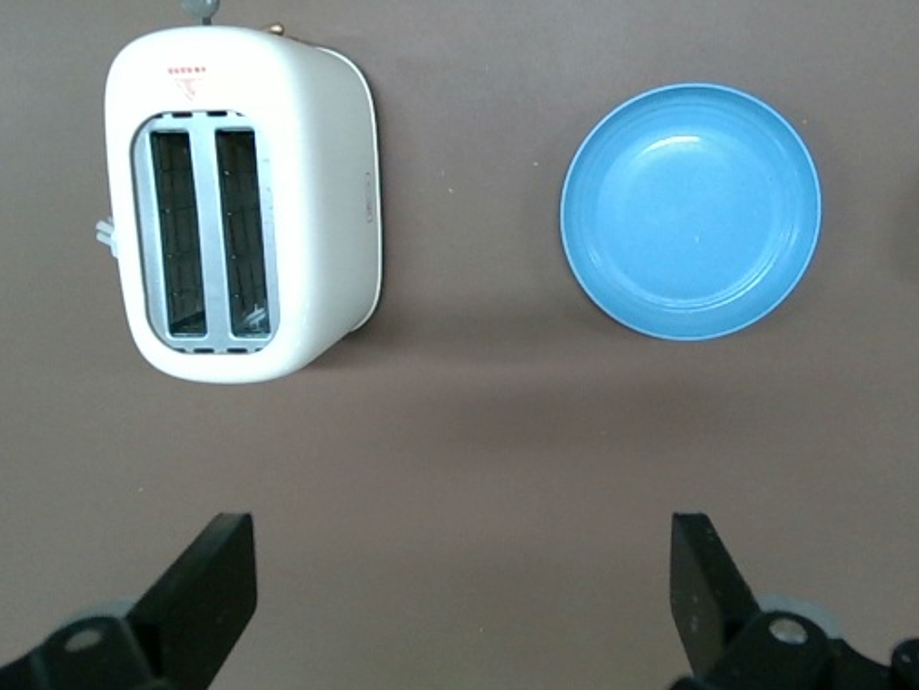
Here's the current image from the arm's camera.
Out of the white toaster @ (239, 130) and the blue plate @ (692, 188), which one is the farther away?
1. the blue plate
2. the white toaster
1.

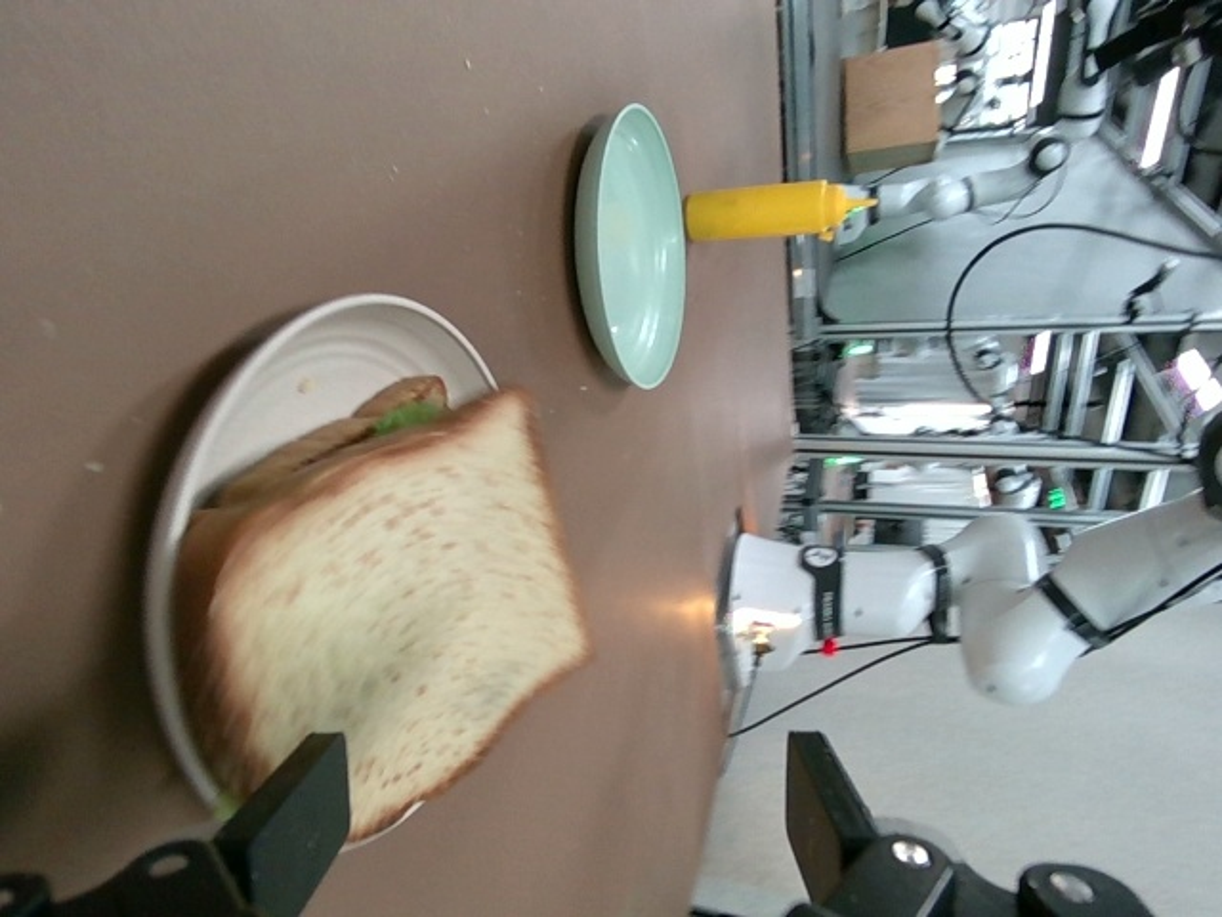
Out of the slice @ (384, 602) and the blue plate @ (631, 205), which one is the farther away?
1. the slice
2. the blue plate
2.

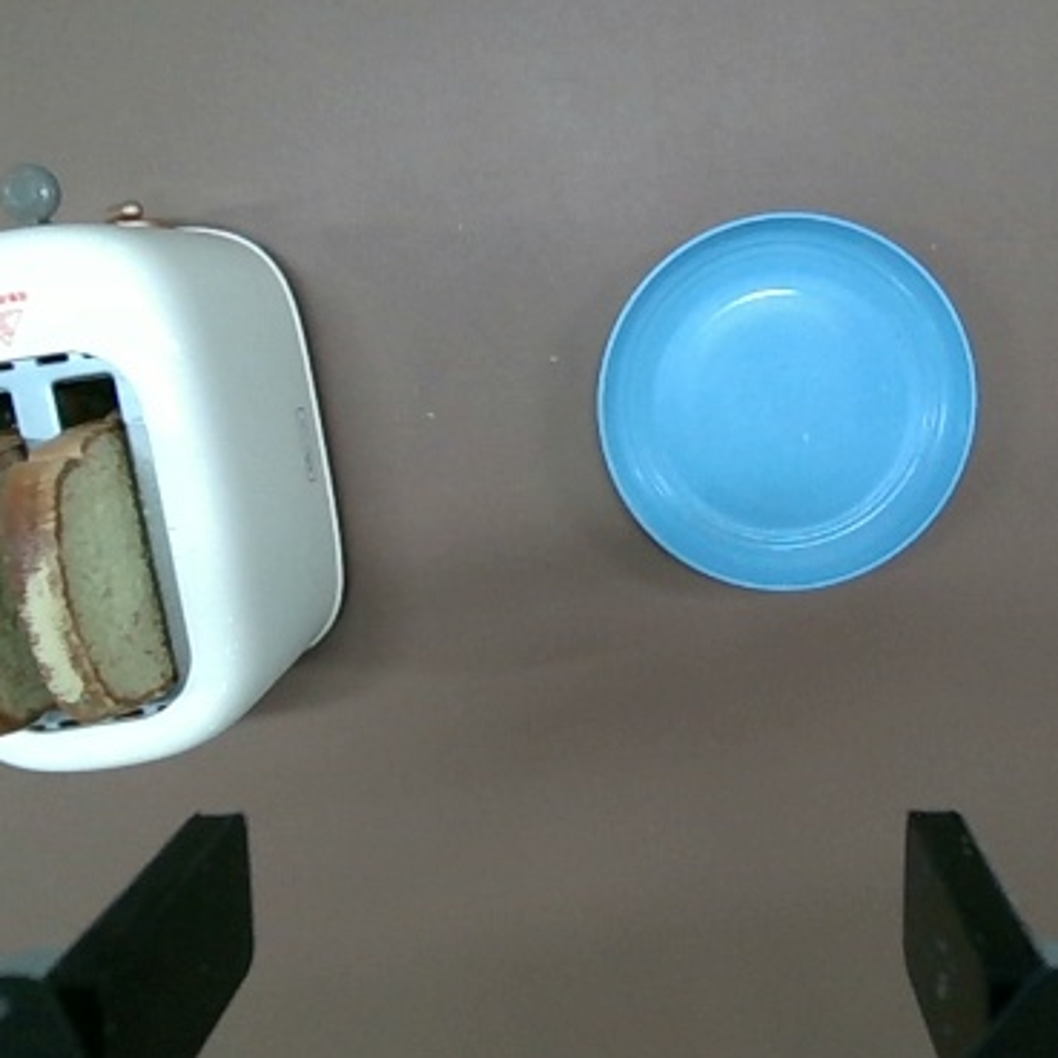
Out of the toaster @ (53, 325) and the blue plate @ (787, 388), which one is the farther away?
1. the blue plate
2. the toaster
1.

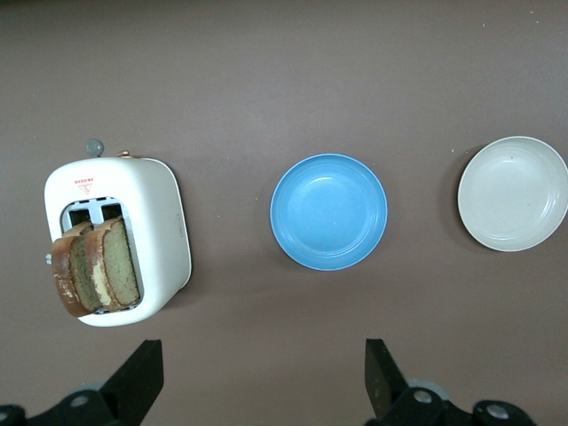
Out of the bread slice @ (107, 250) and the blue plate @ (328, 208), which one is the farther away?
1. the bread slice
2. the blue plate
2.

